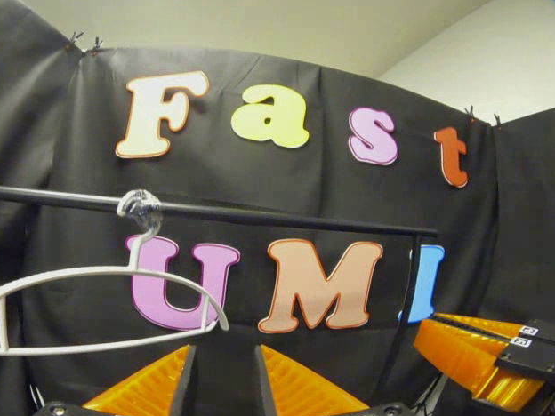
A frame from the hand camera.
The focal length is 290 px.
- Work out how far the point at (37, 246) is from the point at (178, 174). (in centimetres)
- That's roughly 50.1cm.
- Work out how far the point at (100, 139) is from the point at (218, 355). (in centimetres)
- That's roughly 79.4cm.
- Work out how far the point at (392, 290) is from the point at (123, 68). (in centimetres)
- That's roughly 119.4cm.
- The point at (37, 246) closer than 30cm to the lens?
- No
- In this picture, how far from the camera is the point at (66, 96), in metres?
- Its depth is about 0.708m.
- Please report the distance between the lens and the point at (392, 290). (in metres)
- It's about 0.748m away.
